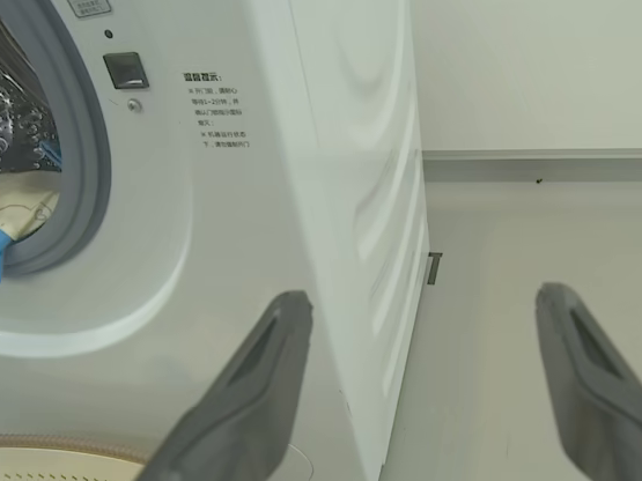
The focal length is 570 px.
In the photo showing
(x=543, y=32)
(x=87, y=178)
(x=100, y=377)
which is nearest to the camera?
(x=87, y=178)

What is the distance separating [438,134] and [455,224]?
0.165 metres

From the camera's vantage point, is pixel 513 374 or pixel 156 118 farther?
pixel 513 374

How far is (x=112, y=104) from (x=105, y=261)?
0.148 metres

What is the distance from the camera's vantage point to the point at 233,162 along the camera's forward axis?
364 mm

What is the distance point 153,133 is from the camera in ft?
1.283

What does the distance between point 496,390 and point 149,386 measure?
0.398 m

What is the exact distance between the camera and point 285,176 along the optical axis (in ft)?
1.186

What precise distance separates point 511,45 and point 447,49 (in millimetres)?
104

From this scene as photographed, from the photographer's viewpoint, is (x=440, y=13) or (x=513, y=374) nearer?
(x=513, y=374)

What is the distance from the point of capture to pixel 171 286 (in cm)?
45.1

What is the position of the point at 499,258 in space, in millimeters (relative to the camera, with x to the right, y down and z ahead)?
(285, 30, 884)

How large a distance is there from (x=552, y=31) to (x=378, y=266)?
0.531 meters

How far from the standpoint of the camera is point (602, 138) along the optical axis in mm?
922

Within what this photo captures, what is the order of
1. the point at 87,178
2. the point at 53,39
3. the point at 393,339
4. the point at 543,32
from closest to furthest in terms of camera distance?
the point at 53,39 → the point at 87,178 → the point at 393,339 → the point at 543,32

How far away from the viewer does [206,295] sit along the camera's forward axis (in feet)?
1.462

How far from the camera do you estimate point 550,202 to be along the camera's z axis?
3.215 ft

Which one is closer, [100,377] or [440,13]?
[100,377]

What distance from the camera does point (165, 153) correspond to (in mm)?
396

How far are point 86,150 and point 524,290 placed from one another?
623mm

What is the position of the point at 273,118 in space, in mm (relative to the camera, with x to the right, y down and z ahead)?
(-27, -71, 339)

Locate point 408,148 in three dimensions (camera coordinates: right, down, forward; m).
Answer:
(0.109, -0.115, 0.703)

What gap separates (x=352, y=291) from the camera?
1.608 feet
